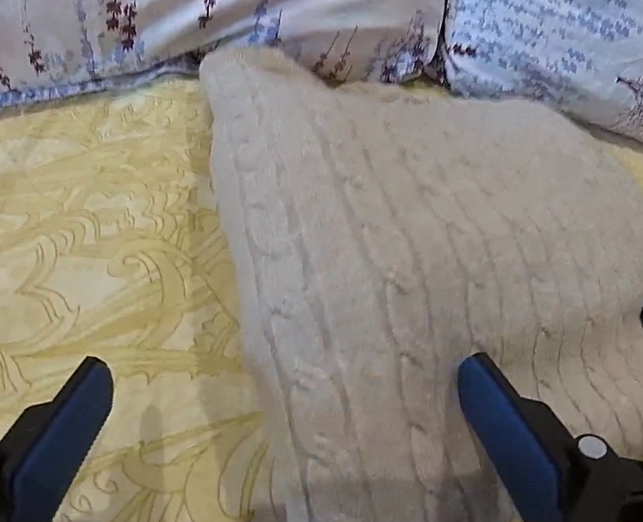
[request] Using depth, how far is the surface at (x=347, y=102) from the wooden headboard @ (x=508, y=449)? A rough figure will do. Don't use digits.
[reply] No wooden headboard in view.
[request] Is there a bed in view?
[reply] Yes.
[request] Depth to the surface at (x=92, y=416), please. A rough figure will do. Don't use digits.
[reply] Nine centimetres.
[request] closer one? the surface at (x=196, y=88) / the beige knit sweater @ (x=426, y=277)
[reply] The beige knit sweater @ (x=426, y=277).
[request] Find the distance between the surface at (x=370, y=84) and the camera. A rough figure will do. Don't use digits.
[reply] Twenty-six centimetres.
